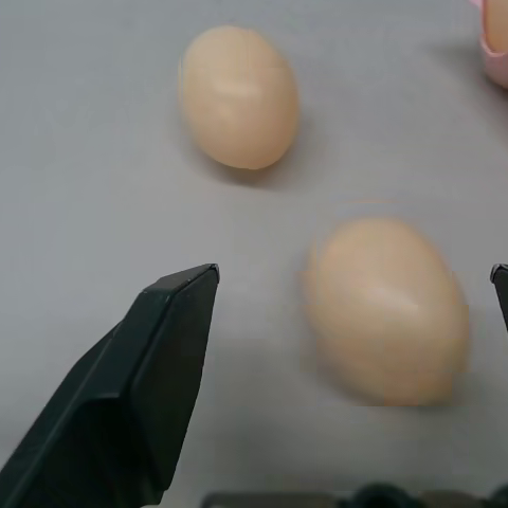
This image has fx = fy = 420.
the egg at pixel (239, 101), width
Roughly 1.4in
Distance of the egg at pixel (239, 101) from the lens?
Roughly 4.7in
